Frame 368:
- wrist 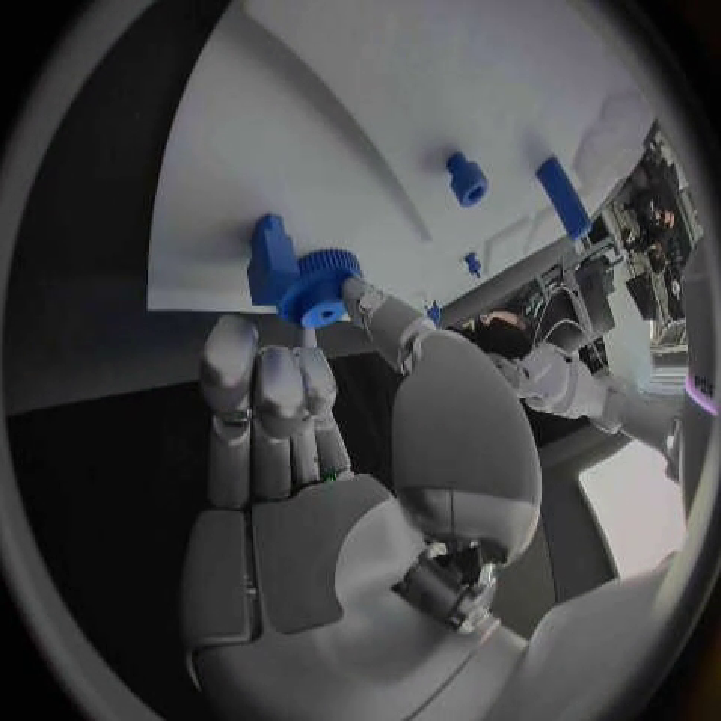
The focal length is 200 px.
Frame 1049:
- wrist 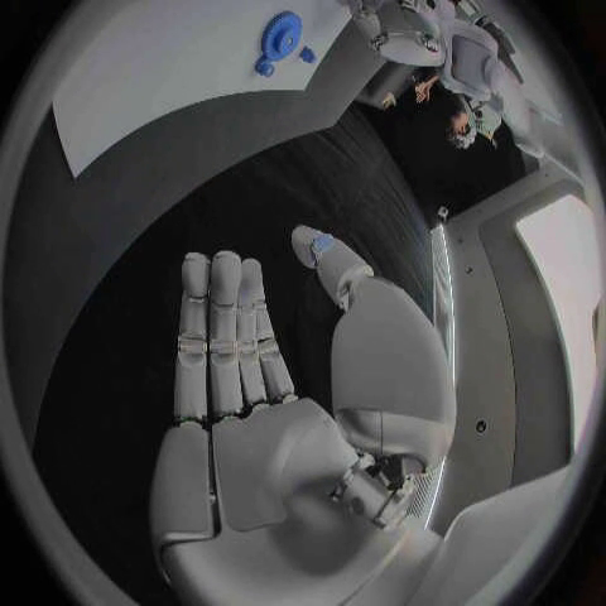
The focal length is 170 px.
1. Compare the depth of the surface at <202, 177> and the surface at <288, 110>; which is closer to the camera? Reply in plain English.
The surface at <202, 177> is closer to the camera.
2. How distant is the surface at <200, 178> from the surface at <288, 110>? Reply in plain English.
It's about 22.9 centimeters.
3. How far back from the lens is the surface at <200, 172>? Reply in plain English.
Looks like 23.1 centimeters.
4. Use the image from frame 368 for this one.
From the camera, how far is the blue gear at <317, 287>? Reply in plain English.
The depth is 11.5 centimeters.
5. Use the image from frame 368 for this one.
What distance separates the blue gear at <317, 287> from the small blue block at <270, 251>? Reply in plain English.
It's about 5.1 centimeters.
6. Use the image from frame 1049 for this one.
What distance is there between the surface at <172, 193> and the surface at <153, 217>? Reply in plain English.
About 4.2 centimeters apart.
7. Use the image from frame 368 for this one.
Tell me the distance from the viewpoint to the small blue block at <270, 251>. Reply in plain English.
6.5 centimeters, roughly.
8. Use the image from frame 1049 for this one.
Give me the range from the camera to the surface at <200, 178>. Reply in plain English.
Estimated at 24.3 centimeters.
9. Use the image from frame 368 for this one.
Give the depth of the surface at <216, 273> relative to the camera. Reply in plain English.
It's about 8.4 centimeters away.
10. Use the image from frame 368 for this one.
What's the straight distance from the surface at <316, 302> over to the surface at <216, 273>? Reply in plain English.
Straight line: 5.7 centimeters.
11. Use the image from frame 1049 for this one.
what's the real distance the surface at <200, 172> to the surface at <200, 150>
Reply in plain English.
Around 4.3 centimeters.
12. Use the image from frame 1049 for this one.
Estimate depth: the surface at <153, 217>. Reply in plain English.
19.6 centimeters.
